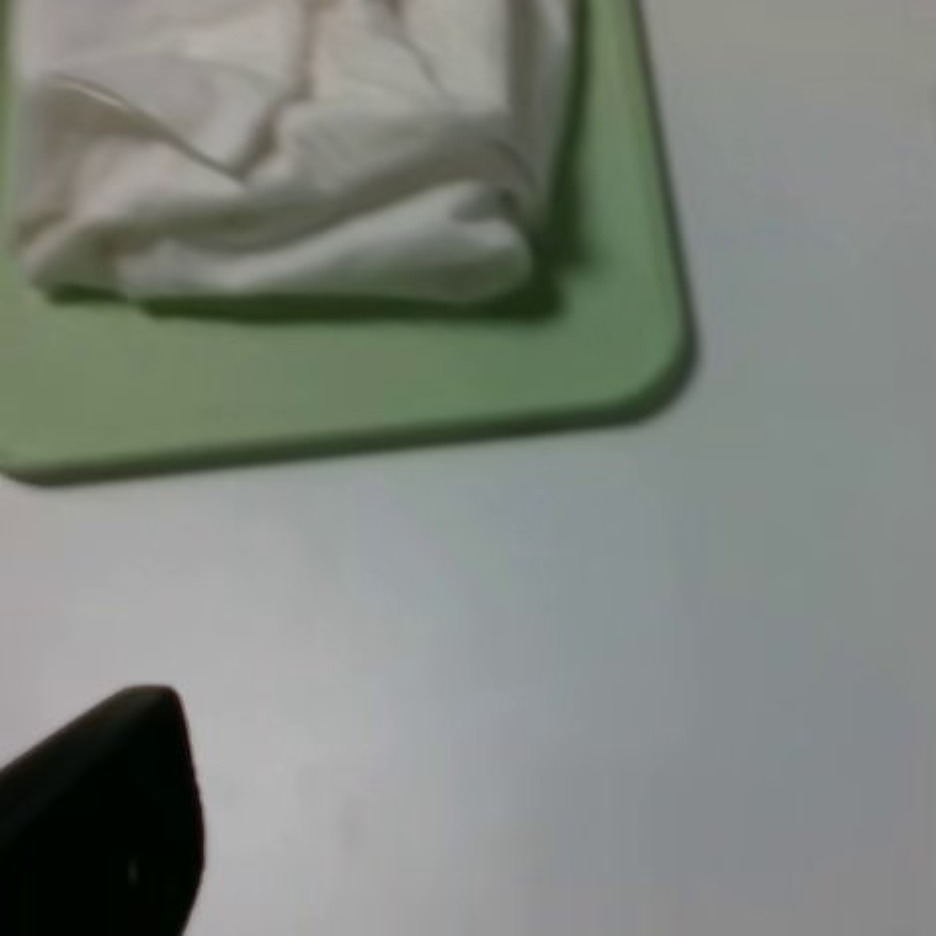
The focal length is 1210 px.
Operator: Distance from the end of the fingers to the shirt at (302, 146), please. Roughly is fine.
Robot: 32 centimeters
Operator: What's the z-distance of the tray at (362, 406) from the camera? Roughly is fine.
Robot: 43 centimeters
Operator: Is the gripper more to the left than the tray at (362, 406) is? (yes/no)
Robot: No
